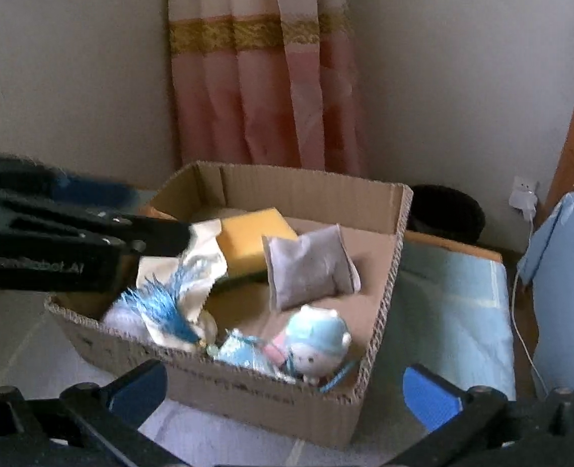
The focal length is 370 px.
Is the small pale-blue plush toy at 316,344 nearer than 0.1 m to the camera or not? Nope
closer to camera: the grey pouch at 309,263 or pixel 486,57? The grey pouch at 309,263
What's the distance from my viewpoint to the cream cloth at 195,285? 0.285 m
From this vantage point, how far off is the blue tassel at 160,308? 0.281 m
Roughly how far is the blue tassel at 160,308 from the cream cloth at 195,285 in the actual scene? 0.034 m
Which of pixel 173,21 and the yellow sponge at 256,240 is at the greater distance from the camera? Pixel 173,21
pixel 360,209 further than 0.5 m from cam Nope
